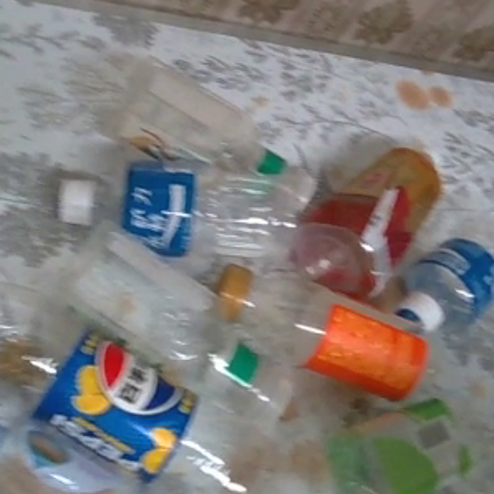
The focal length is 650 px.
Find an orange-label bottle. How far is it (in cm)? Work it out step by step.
Location: (365, 352)
Edges: (322, 335), (421, 376)
Size in pixels = sqrt((421 - 322)**2 + (376 - 335)**2) = 107 px
Physical size ~ 7.6 cm
Depth = focal length * physical size / size in pixels = 650 * 7.6 / 107 = 46.2 cm
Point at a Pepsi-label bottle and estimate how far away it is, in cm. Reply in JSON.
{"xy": [113, 400], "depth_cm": 34.9}
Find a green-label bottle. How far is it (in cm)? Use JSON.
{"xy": [397, 456], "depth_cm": 40.1}
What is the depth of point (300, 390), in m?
0.46
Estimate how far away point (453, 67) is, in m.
0.74
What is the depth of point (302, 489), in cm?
42.7
